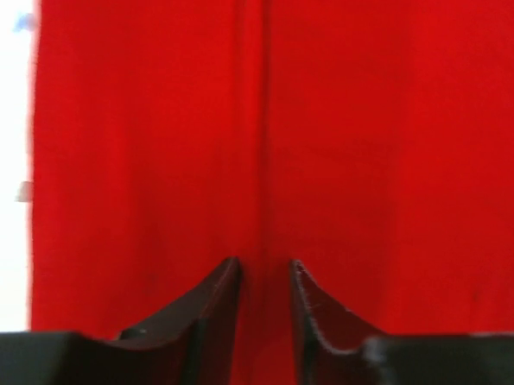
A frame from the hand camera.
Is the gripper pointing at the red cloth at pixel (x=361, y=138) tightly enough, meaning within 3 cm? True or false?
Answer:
False
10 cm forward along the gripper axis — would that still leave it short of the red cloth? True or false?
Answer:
False
